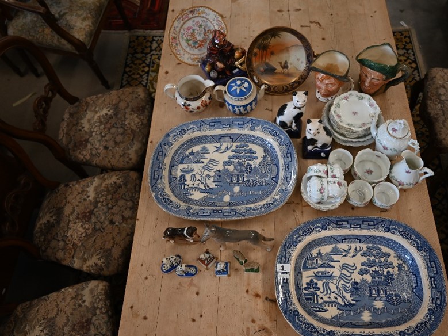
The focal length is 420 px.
Prompt: Estimate depth: the green hat character jug near (380, 69). [centimetres]
Response: 114.0

Prompt: Quick one: depth of the floral teapot (centimetres)?
Response: 109.4

Prompt: Calculate the distance from the floral teapot near (393, 137) to point (39, 285). [centimetres]
Response: 137.3

Prompt: what is distance of the blue and white willow pattern platter near (224, 168) to the camera
[centimetres]
Response: 119.2

